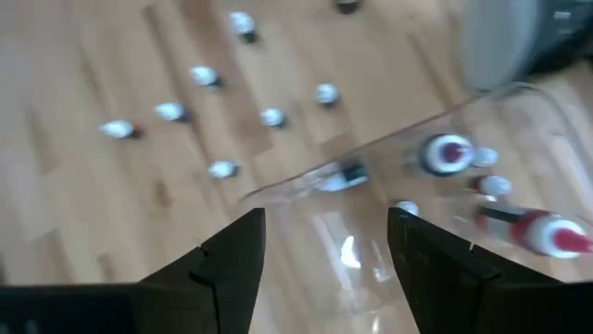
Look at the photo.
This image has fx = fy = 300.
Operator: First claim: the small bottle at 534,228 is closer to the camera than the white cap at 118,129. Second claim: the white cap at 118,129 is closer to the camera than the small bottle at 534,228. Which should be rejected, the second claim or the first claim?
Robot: The second claim.
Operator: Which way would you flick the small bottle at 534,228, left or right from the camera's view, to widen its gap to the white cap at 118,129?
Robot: Right.
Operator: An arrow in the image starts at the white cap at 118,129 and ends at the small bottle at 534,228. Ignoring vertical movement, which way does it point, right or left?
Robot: Right.
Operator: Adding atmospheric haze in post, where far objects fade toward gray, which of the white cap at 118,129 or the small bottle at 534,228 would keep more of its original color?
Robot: The small bottle.
